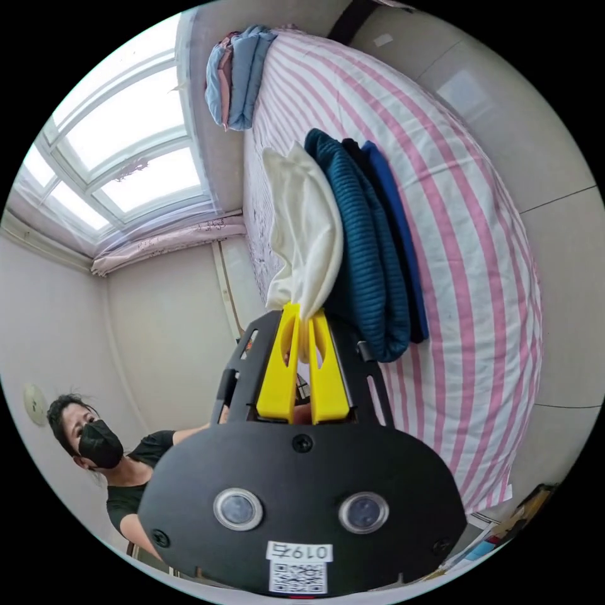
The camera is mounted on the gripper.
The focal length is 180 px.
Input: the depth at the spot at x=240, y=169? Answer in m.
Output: 1.419
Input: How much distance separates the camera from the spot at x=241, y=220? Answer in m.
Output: 2.220
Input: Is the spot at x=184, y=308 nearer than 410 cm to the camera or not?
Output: Yes
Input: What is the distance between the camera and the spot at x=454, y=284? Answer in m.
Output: 0.137
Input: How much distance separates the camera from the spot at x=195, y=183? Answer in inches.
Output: 66.0
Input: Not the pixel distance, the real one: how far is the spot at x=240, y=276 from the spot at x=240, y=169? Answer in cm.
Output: 147.1
